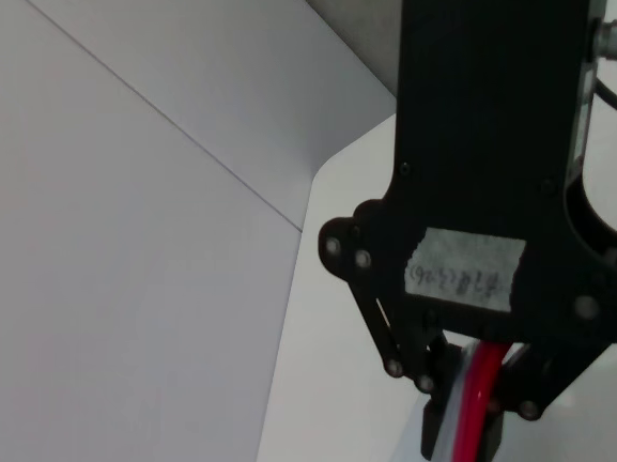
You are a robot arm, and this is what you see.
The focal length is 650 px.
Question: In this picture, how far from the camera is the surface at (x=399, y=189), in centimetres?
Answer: 11.7 centimetres

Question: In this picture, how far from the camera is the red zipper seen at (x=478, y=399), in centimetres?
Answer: 11.4 centimetres

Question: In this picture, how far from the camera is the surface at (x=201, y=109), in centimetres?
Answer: 46.0 centimetres

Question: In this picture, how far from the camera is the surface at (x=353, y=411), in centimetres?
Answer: 33.2 centimetres

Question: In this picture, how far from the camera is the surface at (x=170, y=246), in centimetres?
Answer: 41.0 centimetres

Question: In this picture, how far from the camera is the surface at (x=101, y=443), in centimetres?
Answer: 34.9 centimetres

